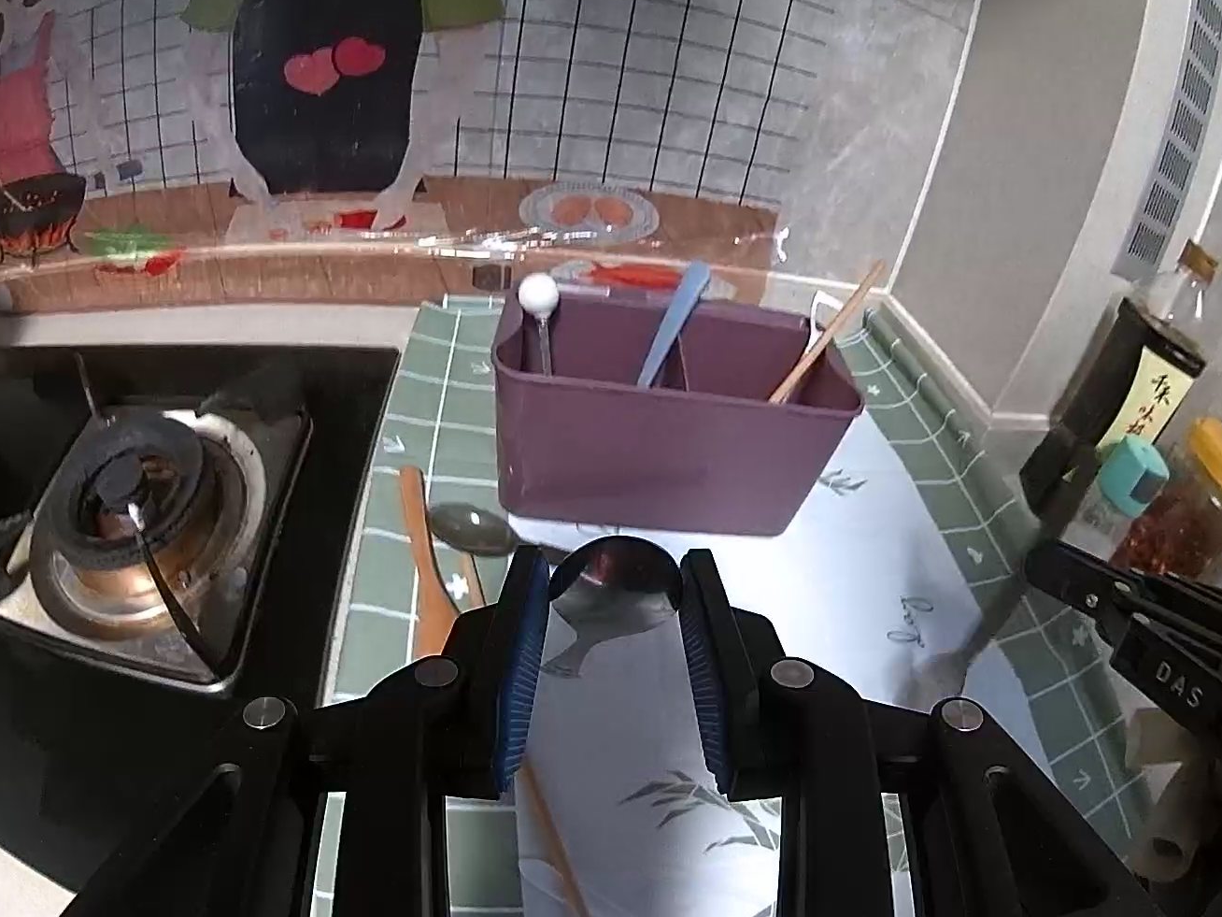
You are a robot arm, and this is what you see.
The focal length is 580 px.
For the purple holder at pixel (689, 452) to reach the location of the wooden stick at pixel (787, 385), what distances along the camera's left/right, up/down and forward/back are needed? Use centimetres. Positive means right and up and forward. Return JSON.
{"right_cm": 6.3, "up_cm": 3.6, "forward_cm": 3.5}
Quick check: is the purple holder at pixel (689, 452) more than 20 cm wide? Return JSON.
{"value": false}
